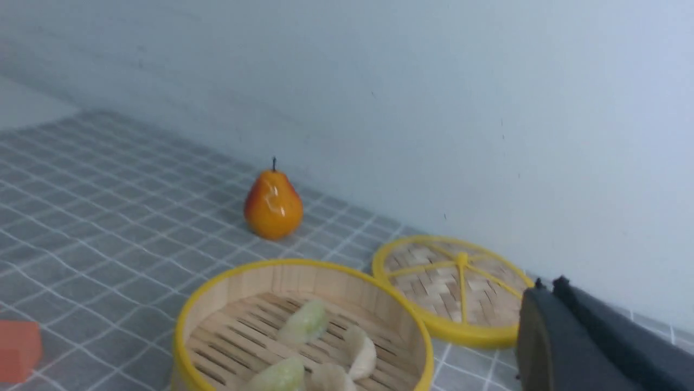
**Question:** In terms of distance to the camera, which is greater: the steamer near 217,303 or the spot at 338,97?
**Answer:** the spot at 338,97

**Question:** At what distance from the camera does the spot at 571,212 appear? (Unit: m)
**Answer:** 0.642m

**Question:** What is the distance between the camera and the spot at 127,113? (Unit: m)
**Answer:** 0.929m

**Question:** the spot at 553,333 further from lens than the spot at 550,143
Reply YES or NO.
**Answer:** NO

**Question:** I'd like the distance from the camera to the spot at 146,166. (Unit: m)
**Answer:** 0.869m

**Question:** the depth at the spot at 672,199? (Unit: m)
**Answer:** 0.588m

